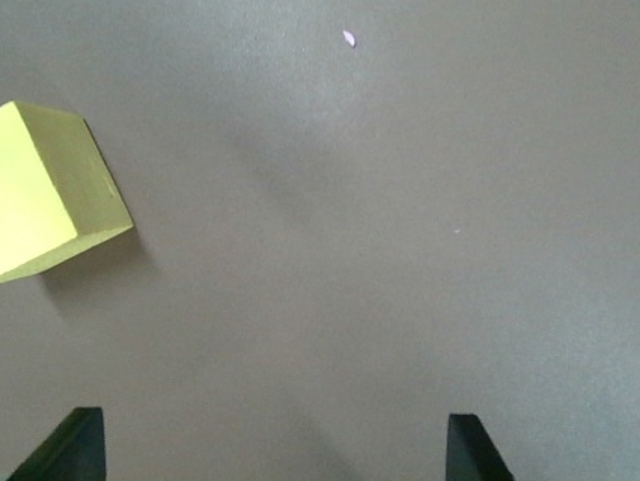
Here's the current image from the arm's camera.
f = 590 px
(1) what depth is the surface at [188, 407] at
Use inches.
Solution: 12.1 in
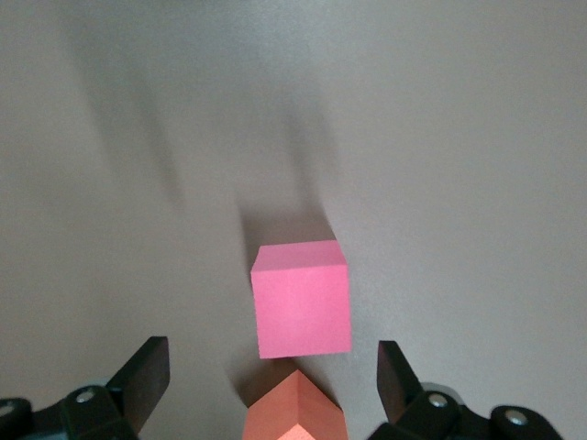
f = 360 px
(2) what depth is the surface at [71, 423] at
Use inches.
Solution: 3.6 in
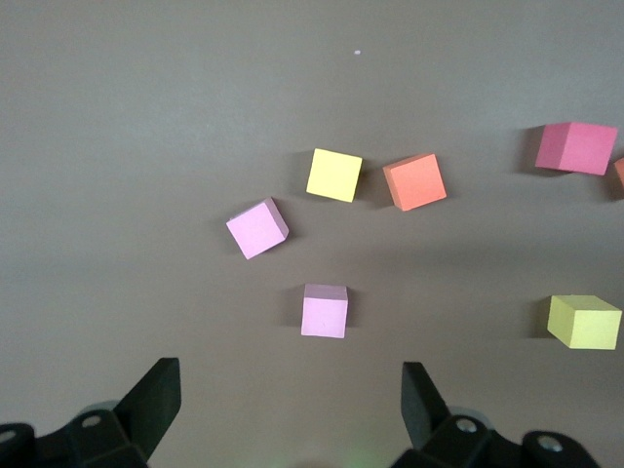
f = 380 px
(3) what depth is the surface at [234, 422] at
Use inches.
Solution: 25.9 in
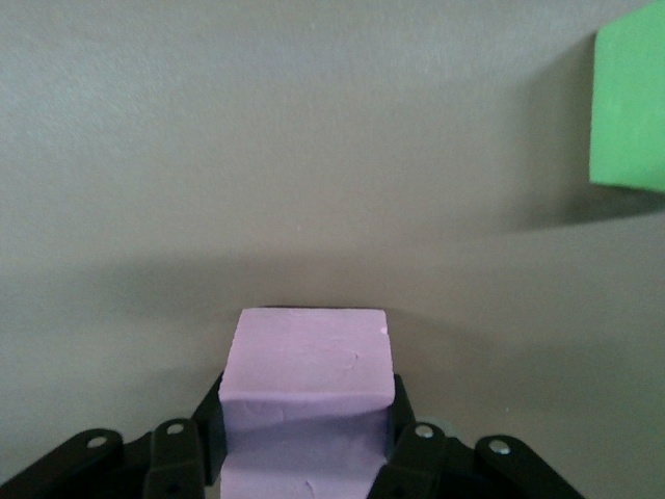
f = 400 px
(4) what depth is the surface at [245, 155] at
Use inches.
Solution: 6.7 in
